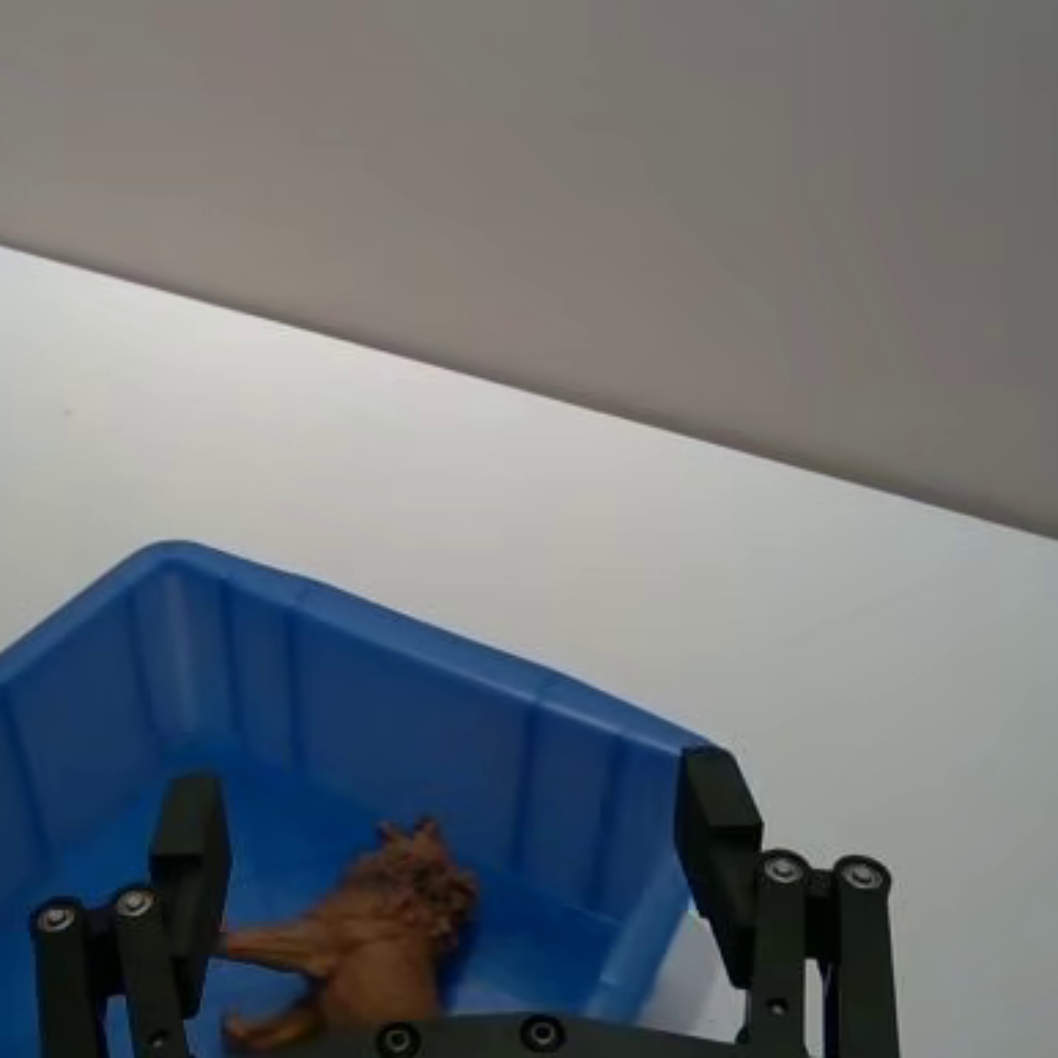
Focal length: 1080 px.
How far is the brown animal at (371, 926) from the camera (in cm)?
27.5
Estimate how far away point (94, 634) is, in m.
0.30
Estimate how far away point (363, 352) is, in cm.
58.5
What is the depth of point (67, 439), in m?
0.51
